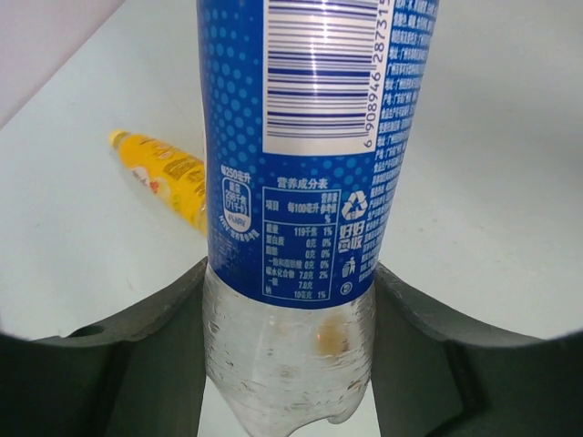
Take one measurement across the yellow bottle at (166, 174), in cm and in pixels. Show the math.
Real size ≈ 5.8 cm
Edge pixels: (152, 191), (185, 152)
Size in pixels = √((185 - 152)² + (191 - 152)²) = 51 px
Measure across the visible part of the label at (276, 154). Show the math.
Real size ≈ 4.8 cm
Edge pixels: (207, 154), (403, 154)
Size in pixels = 403 - 207 = 196 px
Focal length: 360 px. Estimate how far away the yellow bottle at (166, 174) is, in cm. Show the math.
Depth = focal length × real size / size in pixels = 360 × 5.8 / 51 = 40.9 cm
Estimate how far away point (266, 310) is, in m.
0.093
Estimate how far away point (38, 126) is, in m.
0.576
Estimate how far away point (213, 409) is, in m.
0.403
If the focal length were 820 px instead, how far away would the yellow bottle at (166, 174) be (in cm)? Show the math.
Depth = focal length × real size / size in pixels = 820 × 5.8 / 51 = 93.3 cm
